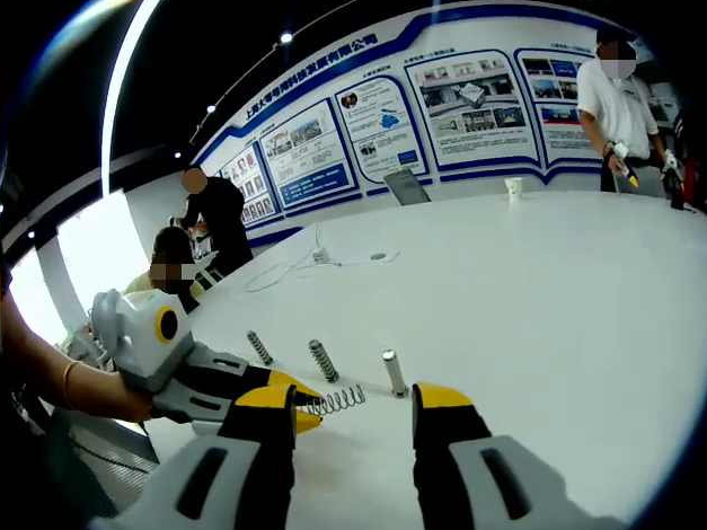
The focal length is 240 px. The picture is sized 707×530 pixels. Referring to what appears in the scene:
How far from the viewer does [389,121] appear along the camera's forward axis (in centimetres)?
190.1

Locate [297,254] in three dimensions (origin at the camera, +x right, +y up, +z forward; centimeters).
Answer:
(-20.6, 4.0, 84.8)

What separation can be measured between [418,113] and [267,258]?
5.938 feet

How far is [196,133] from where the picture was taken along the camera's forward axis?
9.860 ft

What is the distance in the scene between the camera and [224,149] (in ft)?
9.90

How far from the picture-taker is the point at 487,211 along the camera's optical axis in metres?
0.68

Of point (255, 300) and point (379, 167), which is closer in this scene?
point (255, 300)

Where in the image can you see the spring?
(334, 399)

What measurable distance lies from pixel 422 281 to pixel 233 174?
3.71m

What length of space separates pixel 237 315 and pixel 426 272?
438 millimetres

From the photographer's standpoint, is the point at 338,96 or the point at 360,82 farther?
the point at 338,96

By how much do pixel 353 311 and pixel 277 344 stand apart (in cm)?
13.6

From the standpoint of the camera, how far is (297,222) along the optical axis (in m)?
3.06

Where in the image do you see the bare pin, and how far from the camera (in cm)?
[394, 373], 19.4 cm

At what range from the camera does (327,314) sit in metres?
0.40

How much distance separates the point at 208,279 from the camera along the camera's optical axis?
1.99 m

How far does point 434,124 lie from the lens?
1735mm

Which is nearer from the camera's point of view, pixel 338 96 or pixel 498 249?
pixel 498 249

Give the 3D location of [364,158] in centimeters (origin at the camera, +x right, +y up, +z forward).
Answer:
(11.1, 107.1, 221.0)
